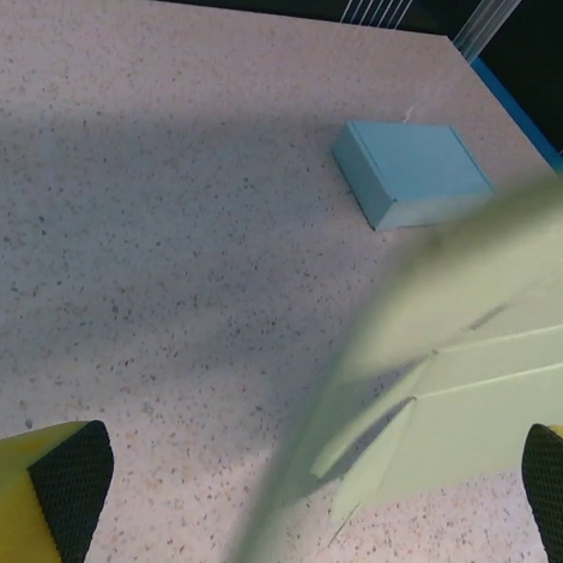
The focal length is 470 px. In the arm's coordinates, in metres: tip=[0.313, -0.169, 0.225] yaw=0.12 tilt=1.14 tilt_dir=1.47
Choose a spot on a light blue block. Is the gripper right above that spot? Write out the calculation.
Light blue block: at (412, 173)
Spot straight below the gripper: (152, 545)
Offset right in the picture ≈ 0.178 m
Offset up in the picture ≈ 0.326 m
Picture right, in the arm's axes = (cos(yaw), sin(yaw)) = (cos(0.12), sin(0.12)) = (0.993, 0.120)
Picture up, in the arm's axes = (-sin(yaw), cos(yaw)) = (-0.120, 0.993)
Move = offset right · picture right + offset up · picture up = 0.178 · (0.993, 0.120) + 0.326 · (-0.120, 0.993) = (0.138, 0.345) m
New position = tip + move = (0.313, -0.169) + (0.138, 0.345) = (0.451, 0.176) m
Distance to move = √(0.138² + 0.345²) = 0.372 m
Lined up (within 0.02 m)? 0.372 ≥ 0.02, so no
